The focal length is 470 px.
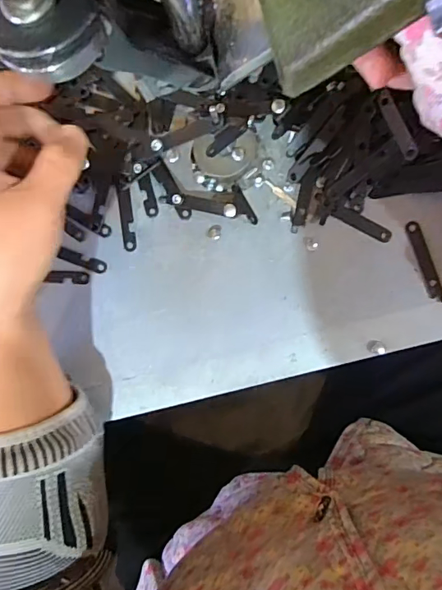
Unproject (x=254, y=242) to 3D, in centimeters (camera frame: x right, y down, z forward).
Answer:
(2.2, -3.4, 30.7)

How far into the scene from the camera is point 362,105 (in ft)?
0.936

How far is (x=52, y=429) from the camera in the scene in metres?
0.270

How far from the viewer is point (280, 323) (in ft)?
1.007

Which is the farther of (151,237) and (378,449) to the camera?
(378,449)

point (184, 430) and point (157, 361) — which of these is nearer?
point (157, 361)

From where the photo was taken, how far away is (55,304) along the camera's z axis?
0.322 m

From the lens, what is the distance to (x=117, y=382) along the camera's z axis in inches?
12.44

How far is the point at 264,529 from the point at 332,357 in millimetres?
125

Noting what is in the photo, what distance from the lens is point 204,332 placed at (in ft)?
1.027

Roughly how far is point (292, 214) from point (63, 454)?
0.201m

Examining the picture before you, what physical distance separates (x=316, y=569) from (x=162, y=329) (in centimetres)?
16.6

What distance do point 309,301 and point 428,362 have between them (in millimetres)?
209

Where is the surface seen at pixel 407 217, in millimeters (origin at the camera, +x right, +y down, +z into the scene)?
(117, -49, 296)

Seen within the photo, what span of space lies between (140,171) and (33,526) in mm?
224

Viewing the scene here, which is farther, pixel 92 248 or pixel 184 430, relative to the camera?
pixel 184 430

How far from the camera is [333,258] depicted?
303mm

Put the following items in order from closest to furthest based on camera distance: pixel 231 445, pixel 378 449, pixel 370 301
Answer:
1. pixel 370 301
2. pixel 378 449
3. pixel 231 445

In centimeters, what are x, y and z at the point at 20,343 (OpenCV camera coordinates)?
(-10.7, 2.6, 25.0)

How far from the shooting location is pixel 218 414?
58.7 cm

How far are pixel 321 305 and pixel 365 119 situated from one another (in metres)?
0.117

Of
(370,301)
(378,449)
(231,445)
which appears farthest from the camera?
(231,445)

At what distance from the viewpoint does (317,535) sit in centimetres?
27.7
